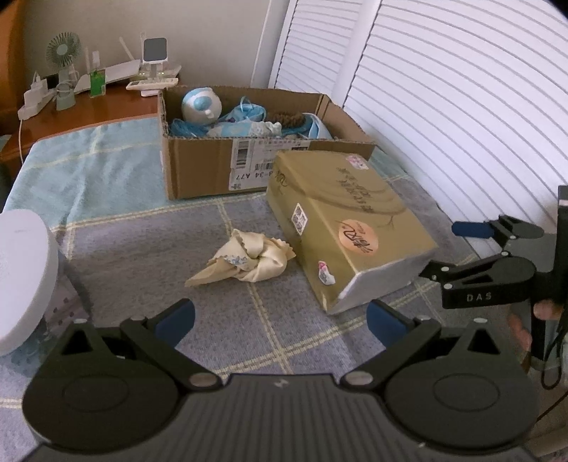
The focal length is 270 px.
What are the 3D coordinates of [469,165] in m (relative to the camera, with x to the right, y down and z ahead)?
(0.273, -0.105, 0.301)

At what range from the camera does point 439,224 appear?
308 mm

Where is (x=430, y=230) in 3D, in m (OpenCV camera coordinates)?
(0.185, -0.010, 0.290)

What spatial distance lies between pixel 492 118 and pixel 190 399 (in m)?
0.42

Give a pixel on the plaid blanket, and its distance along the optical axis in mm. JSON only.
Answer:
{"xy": [142, 249], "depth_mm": 197}

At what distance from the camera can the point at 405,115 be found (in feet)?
1.26

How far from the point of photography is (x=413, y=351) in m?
0.07

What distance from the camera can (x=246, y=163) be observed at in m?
0.23

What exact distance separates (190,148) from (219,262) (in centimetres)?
9.7

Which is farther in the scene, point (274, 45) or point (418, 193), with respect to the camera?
point (274, 45)

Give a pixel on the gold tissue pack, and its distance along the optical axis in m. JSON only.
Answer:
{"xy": [341, 220], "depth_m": 0.177}

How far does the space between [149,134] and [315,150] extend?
0.23 meters

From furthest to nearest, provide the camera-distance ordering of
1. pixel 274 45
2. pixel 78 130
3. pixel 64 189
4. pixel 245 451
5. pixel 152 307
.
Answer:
pixel 274 45, pixel 78 130, pixel 64 189, pixel 152 307, pixel 245 451

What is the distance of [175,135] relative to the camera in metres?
0.22

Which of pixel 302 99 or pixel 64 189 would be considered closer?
pixel 64 189

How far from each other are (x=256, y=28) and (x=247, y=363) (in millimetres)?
985

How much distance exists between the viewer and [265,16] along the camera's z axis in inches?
26.63

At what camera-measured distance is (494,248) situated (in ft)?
0.93

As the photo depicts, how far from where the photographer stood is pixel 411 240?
0.18 m
